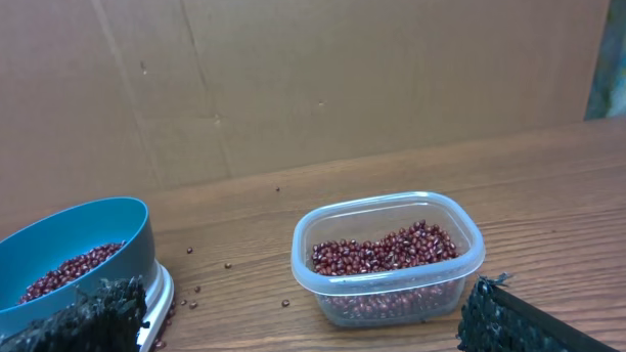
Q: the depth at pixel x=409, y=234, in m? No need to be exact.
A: The camera is 0.34 meters from pixel x=409, y=234.
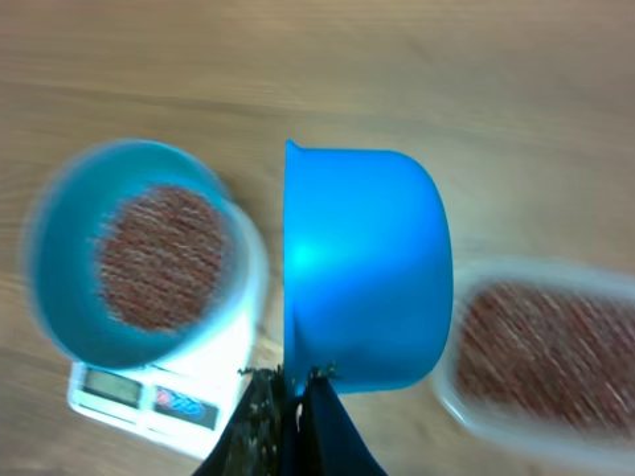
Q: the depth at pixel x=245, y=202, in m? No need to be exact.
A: The camera is 0.40 meters from pixel x=245, y=202.
